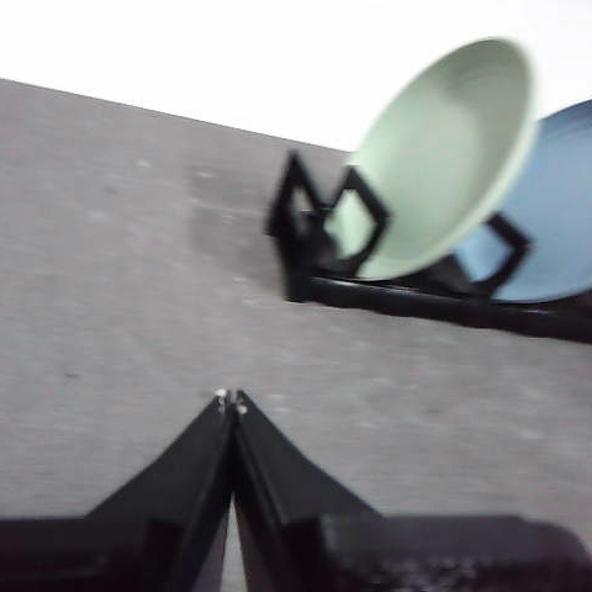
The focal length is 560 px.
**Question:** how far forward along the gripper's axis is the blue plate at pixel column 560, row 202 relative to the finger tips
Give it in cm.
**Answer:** 35.0 centimeters.

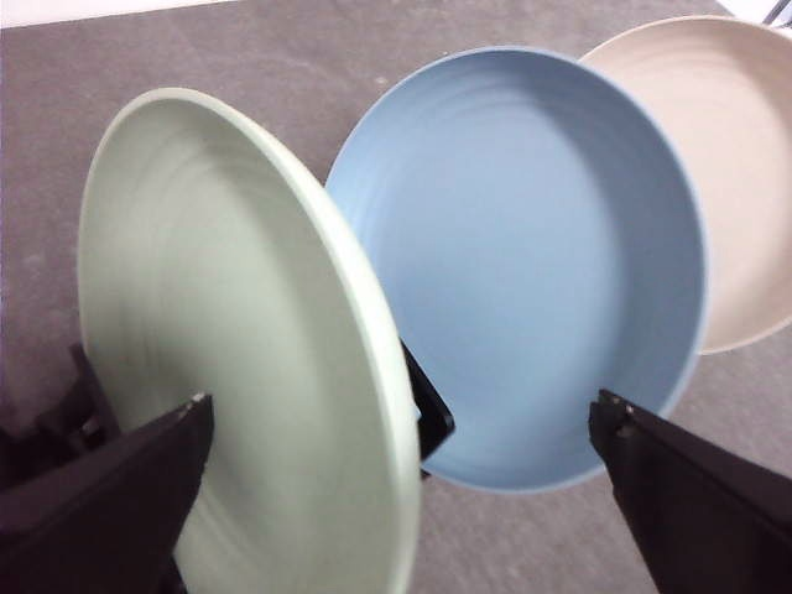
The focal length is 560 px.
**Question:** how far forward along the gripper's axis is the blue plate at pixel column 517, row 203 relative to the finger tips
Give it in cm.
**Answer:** 14.5 centimeters.

